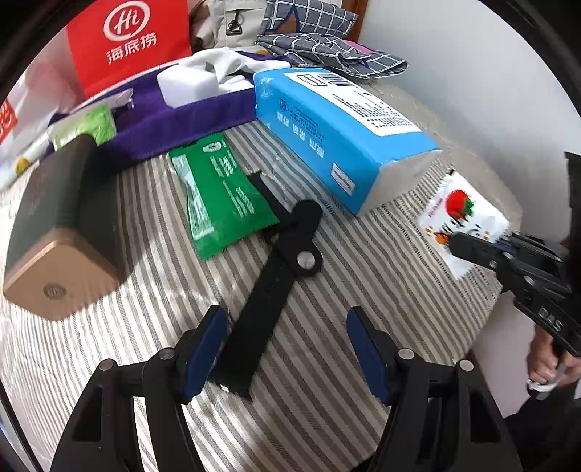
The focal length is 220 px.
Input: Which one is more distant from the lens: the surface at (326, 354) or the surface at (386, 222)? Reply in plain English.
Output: The surface at (386, 222) is deeper.
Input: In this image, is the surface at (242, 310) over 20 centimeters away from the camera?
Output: Nope
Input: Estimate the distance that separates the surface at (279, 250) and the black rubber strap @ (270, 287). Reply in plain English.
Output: 2.3 centimeters
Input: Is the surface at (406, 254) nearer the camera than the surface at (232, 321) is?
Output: Nope
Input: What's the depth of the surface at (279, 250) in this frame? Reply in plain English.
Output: Approximately 13.8 centimeters.
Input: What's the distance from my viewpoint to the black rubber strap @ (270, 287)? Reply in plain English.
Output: The camera is 13.0 centimeters from the black rubber strap @ (270, 287).
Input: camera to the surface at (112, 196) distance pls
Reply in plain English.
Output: The camera is 13.9 centimeters from the surface at (112, 196).
